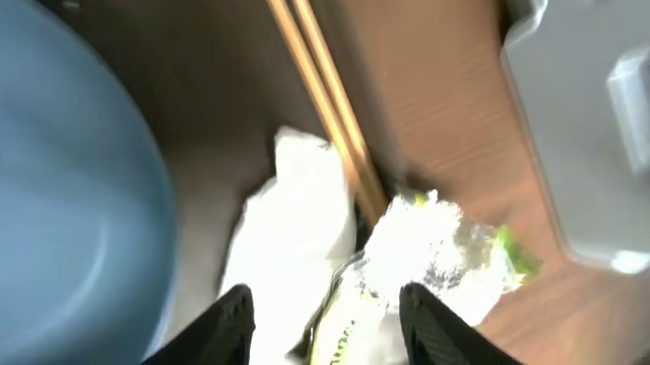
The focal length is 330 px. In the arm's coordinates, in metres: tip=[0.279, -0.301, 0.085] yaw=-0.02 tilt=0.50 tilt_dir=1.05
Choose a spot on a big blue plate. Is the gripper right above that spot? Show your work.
Big blue plate: pixel (71, 204)
Where the gripper would land: (287, 245)
Error right in the picture ≈ -0.102 m
Error up in the picture ≈ 0.020 m
Picture right, in the arm's axes = (cos(yaw), sin(yaw)) = (cos(-0.02), sin(-0.02)) = (1.000, -0.020)
Picture up, in the arm's axes = (-sin(yaw), cos(yaw)) = (0.020, 1.000)
Move = error right × picture right + error up × picture up = -0.102 × (1.000, -0.020) + 0.020 × (0.020, 1.000) = (-0.102, 0.022) m
New position = tip + move = (0.279, -0.301) + (-0.102, 0.022) = (0.177, -0.279) m
Distance to move = √((-0.102)² + 0.022²) = 0.104 m
Lined up (within 0.02 m)? 0.104 ≥ 0.02, so no
